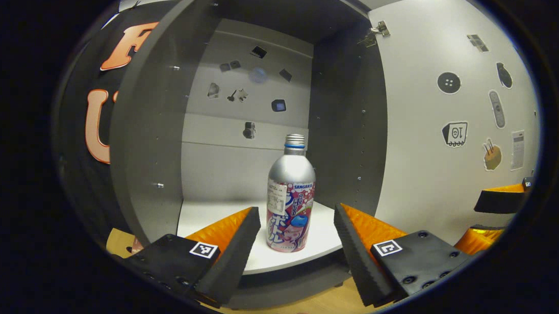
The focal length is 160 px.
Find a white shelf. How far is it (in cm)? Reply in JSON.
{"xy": [209, 213], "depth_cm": 28.4}
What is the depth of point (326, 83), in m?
0.46
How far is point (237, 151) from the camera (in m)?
0.40
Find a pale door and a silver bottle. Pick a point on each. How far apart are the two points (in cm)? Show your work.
Pale door: pixel (428, 116), depth ≈ 20.2 cm
Silver bottle: pixel (290, 193), depth ≈ 18.9 cm
Difference across the image ≈ 25.4 cm
Depth difference = 20.2 − 18.9 = 1.3 cm
Total distance = √(difference across the image² + depth difference²) = √(25.4² + 1.3²) = 25.4 cm
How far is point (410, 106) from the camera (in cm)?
23.2
